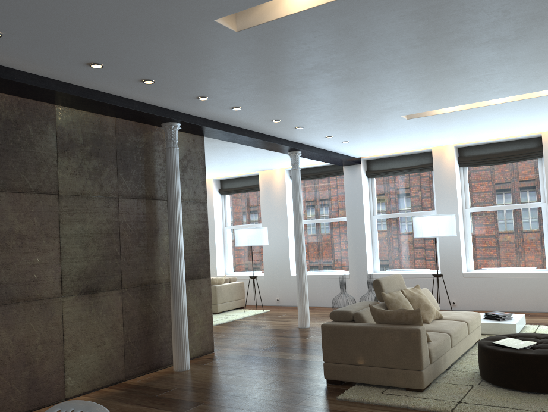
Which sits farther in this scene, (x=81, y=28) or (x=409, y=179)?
(x=409, y=179)

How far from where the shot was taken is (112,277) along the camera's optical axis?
5667 millimetres

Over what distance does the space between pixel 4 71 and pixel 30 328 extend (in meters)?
2.29

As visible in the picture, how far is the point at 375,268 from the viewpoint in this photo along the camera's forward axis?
1077 centimetres

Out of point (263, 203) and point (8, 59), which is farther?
point (263, 203)

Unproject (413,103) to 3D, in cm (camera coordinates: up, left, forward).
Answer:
(123, -168, 637)

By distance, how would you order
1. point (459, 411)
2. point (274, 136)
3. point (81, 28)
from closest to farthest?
1. point (81, 28)
2. point (459, 411)
3. point (274, 136)

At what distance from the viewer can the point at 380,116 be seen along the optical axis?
22.9 ft

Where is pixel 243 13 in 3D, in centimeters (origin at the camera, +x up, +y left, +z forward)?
(142, 23, 391)

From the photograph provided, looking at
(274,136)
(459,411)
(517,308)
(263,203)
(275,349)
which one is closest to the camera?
(459,411)

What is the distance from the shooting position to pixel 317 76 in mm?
5114

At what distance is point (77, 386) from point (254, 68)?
11.6 feet

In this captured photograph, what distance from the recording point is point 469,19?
3953 millimetres

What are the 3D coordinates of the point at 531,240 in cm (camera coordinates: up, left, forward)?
(-60, -451, 927)

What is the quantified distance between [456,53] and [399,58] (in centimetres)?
49

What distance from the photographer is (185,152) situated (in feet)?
22.4

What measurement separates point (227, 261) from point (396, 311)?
8.23 meters

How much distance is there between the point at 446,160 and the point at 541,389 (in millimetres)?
5894

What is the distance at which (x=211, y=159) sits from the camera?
32.1 ft

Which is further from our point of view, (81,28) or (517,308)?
(517,308)

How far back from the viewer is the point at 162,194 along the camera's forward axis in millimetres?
6422

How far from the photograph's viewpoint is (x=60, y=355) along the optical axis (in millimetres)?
5060

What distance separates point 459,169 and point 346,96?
4.90 m
